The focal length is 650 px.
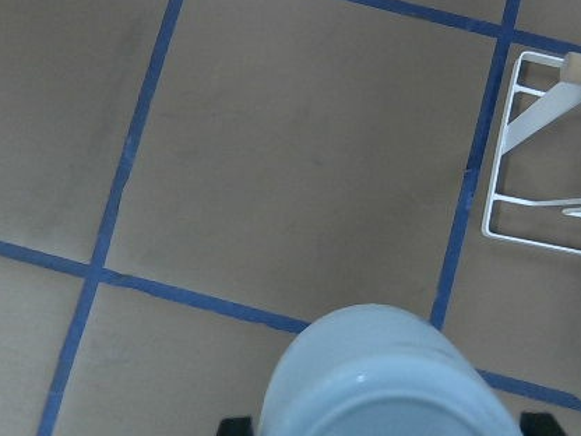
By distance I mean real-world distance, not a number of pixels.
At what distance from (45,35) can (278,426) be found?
0.42 metres

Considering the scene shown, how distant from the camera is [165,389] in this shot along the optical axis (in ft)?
1.49

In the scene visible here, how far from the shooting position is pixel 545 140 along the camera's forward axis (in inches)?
17.57

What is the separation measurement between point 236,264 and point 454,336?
158 mm

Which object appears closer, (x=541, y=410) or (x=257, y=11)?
(x=541, y=410)

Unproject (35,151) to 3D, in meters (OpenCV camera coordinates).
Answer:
(-0.180, -0.047, 0.475)

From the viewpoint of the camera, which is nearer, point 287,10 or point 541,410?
point 541,410

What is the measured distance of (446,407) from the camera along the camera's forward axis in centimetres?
13.6

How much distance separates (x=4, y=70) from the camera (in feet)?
1.58

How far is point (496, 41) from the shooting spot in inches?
17.94

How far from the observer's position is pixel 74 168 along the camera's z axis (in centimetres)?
47.1

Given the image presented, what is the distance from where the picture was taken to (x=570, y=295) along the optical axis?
43.6 cm

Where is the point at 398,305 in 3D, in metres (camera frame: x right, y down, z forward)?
(0.075, 0.060, 0.445)

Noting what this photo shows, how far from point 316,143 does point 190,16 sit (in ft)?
0.43

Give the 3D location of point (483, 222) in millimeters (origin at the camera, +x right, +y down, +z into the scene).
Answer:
(134, 3, 441)

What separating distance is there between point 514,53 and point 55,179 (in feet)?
1.11

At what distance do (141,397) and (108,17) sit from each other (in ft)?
0.89

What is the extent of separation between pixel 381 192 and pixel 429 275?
2.64 inches

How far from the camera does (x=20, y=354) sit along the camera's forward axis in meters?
0.46

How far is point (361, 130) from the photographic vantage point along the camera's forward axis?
458 millimetres
